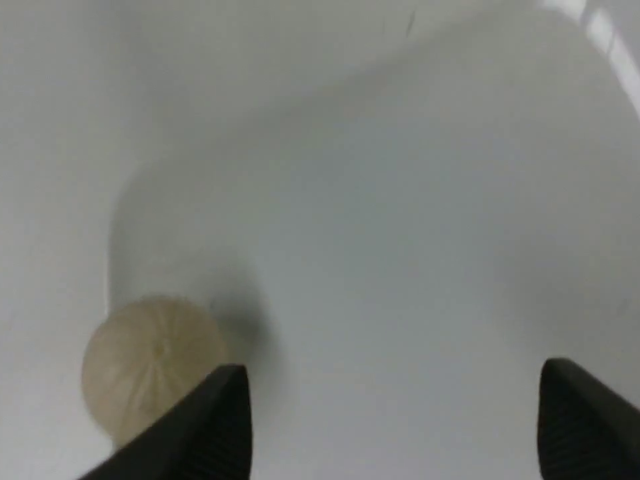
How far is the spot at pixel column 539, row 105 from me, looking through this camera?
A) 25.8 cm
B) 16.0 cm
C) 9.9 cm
A
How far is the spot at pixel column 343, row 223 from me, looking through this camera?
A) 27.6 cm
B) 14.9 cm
A
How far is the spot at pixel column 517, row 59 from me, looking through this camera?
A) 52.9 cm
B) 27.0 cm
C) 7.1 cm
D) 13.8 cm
B
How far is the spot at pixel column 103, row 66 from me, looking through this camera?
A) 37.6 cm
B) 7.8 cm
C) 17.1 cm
A
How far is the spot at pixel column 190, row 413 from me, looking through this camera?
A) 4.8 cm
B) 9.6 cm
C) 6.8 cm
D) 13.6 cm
B
